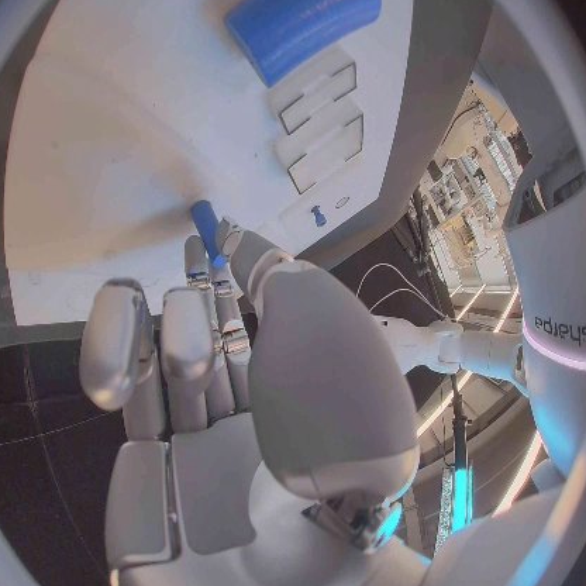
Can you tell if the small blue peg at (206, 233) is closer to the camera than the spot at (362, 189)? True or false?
true
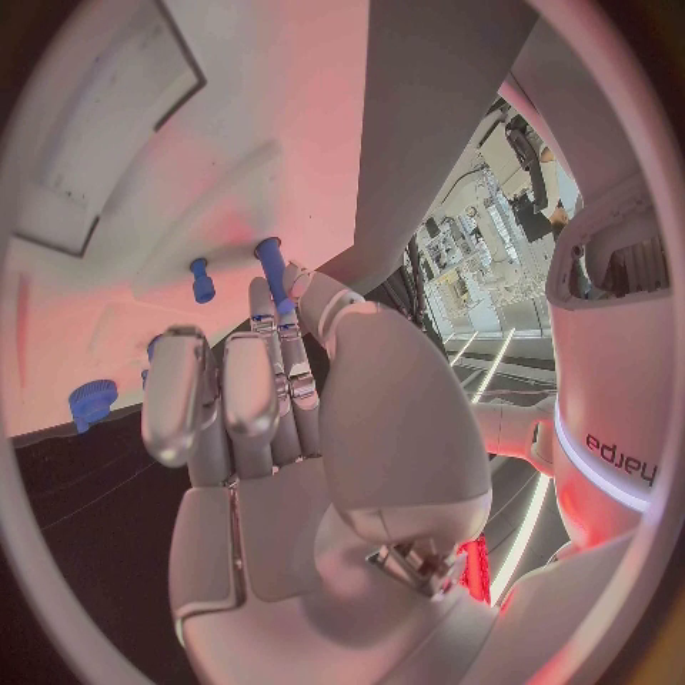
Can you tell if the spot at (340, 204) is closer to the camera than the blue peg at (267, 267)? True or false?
false
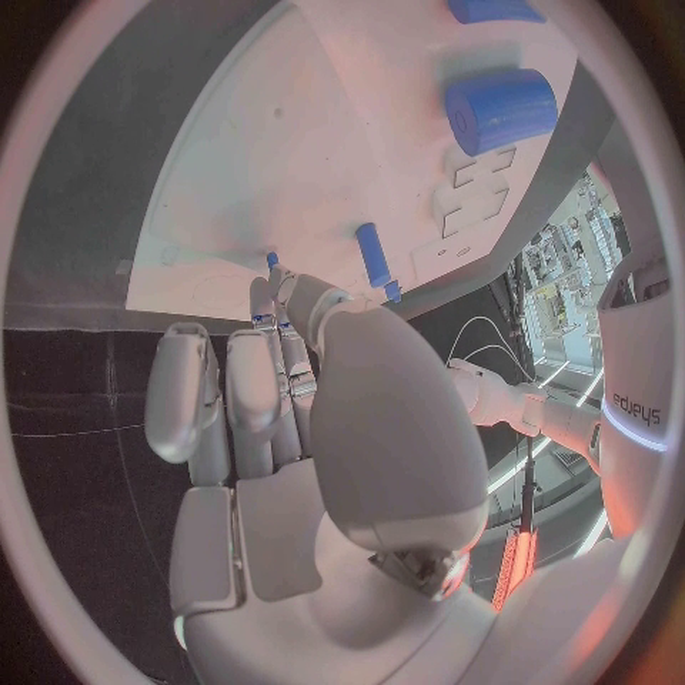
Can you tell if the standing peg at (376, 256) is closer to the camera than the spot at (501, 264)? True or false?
true
